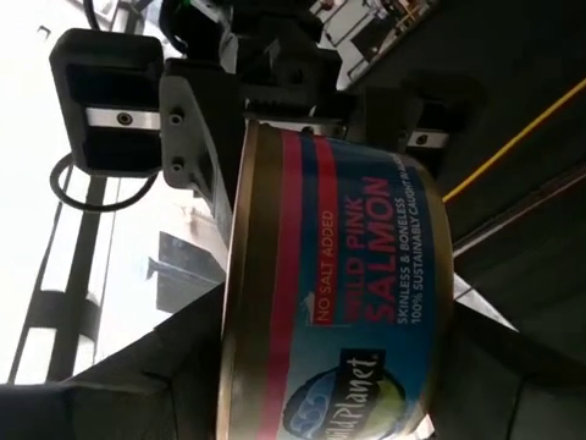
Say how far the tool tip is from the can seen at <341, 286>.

35 mm

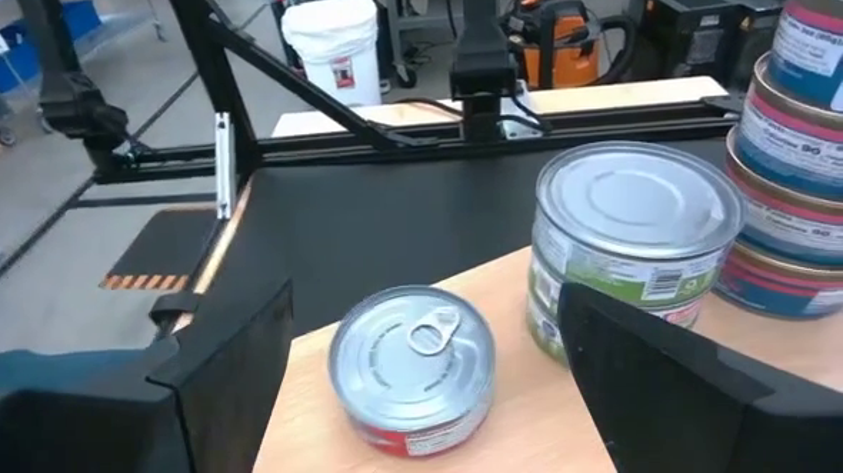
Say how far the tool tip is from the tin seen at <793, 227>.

216 mm

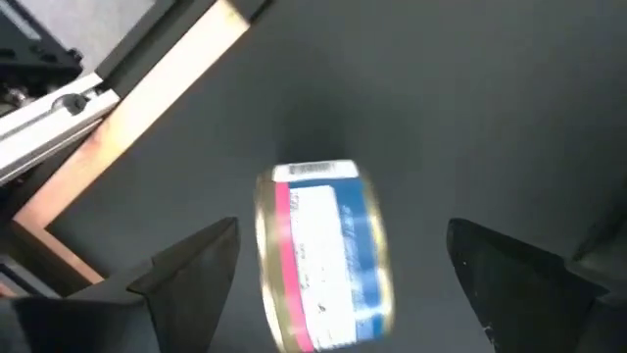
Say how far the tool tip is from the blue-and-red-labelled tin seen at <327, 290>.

20 mm

